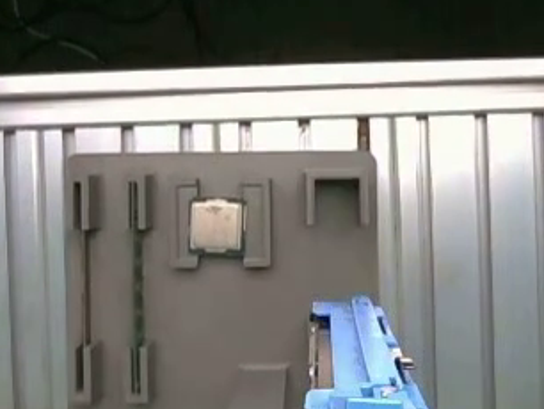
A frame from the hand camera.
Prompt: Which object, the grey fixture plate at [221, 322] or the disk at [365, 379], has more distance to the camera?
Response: grey fixture plate

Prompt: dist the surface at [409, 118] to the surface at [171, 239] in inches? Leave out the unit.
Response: 7.0

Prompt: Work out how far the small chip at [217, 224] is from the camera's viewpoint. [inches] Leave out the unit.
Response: 18.1

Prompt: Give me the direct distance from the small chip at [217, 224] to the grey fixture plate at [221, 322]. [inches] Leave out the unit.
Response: 2.6

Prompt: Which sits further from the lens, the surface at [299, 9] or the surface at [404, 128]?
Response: surface at [299, 9]

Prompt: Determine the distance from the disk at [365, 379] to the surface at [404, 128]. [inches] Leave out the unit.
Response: 12.6

